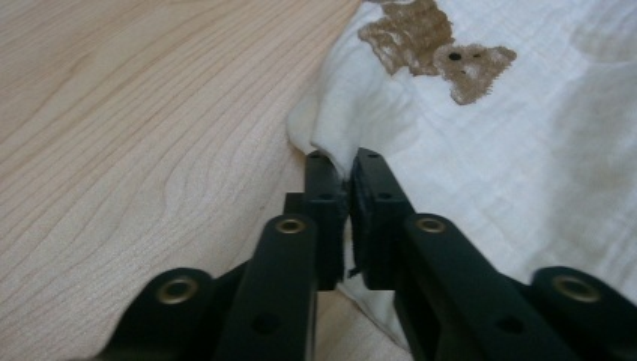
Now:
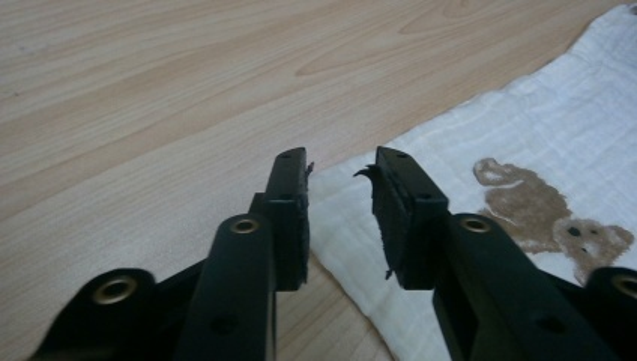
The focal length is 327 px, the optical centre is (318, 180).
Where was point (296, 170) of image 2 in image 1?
on the gripper
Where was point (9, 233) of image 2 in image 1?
out of view
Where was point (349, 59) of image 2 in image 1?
out of view
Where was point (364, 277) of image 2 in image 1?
[159, 113]
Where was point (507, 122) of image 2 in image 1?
out of view
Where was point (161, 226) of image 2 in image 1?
out of view
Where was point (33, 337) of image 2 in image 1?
out of view
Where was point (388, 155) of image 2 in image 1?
on the gripper
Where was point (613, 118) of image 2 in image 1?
out of view
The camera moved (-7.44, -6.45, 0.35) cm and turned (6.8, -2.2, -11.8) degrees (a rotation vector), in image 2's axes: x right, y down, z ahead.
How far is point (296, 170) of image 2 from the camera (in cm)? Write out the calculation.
In image 1: it moves with the camera, so can't triangulate
Estimated depth ≈ 9.3 cm
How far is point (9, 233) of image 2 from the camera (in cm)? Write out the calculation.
In image 1: out of view, so can't triangulate
Estimated depth ≈ 12.9 cm
